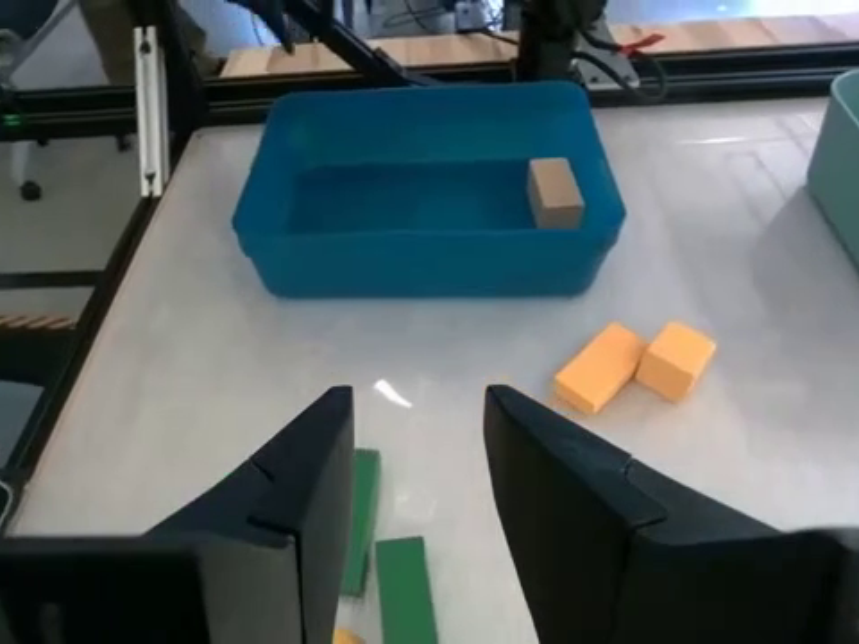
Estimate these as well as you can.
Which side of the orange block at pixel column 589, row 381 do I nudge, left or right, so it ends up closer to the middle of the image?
right
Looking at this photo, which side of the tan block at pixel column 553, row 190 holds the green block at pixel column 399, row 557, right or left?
left
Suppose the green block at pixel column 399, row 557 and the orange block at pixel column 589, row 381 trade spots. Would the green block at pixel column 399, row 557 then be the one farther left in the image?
no
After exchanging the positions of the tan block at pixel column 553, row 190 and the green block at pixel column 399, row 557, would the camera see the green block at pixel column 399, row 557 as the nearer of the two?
no
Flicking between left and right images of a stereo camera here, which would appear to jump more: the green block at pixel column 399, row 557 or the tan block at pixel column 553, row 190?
the green block
